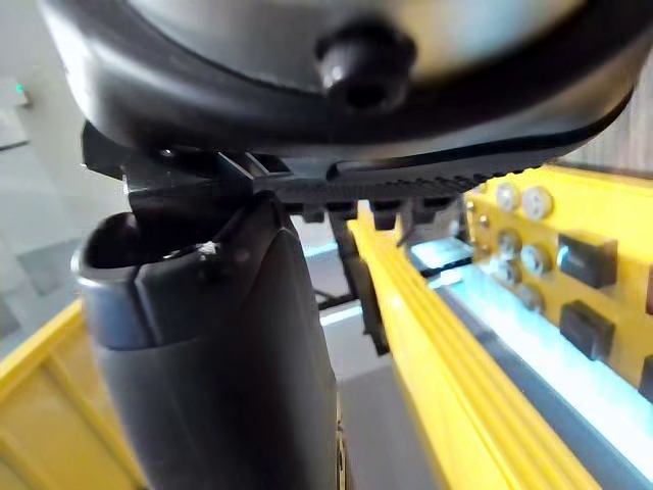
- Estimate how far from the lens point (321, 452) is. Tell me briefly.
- 79 mm or so.
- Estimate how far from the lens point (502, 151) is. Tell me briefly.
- 68 mm or so.
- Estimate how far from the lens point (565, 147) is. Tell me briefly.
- 66 mm or so.
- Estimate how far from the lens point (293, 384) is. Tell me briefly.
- 69 mm or so.
